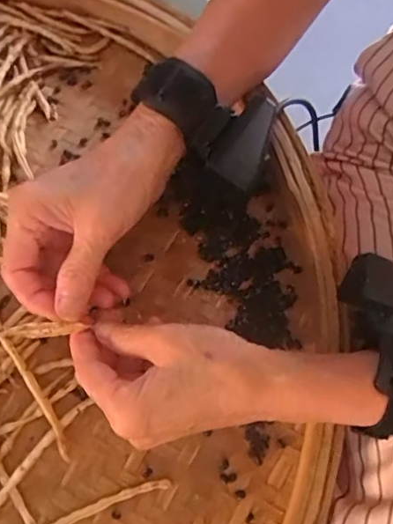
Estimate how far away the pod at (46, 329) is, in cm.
31.2
